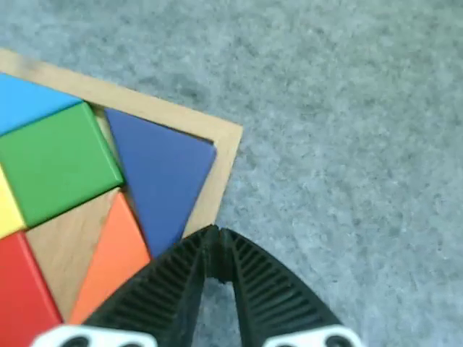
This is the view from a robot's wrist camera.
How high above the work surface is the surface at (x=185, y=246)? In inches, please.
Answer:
About 0.8 inches
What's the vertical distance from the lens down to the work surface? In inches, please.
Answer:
About 5.2 inches
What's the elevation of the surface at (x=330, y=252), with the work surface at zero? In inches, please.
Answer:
About 0.0 inches
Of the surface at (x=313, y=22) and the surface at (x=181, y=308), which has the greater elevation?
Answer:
The surface at (x=181, y=308)
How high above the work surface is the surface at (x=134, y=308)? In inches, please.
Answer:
About 1.6 inches
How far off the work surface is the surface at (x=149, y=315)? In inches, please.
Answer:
About 1.6 inches
